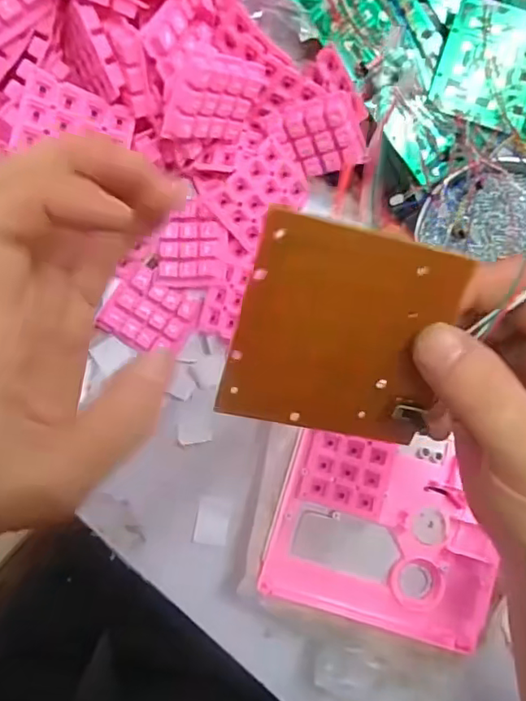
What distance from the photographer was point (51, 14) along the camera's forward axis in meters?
0.32

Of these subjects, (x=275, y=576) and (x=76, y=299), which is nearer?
(x=76, y=299)

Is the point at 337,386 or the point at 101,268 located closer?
the point at 337,386

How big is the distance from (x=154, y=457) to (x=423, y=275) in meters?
0.25

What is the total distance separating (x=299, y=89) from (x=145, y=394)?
24.8 centimetres

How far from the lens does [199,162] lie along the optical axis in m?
0.37

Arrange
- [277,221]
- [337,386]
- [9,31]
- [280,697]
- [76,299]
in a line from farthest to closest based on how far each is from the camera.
[280,697]
[9,31]
[76,299]
[337,386]
[277,221]

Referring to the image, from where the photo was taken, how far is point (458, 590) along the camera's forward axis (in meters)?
0.33

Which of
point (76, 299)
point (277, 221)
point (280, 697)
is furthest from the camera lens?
point (280, 697)

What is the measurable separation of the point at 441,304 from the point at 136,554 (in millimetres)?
279

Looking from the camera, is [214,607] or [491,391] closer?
[491,391]

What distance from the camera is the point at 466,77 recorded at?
379 mm

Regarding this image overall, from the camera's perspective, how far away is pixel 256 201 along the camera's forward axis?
0.37 meters

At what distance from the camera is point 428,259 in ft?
0.57

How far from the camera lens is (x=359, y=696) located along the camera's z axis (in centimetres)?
32.4

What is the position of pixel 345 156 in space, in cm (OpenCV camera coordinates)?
(5.4, -12.6, 36.9)

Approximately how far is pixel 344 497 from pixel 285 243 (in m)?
0.21

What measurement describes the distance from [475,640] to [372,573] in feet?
0.22

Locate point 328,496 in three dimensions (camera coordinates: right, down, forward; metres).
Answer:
(0.040, 0.088, 0.337)

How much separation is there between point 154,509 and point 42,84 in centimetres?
26.1

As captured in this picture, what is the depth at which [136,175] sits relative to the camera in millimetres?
192

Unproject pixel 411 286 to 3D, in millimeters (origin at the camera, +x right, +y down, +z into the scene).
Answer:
(47, -20, 176)

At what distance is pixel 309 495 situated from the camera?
33.5 centimetres
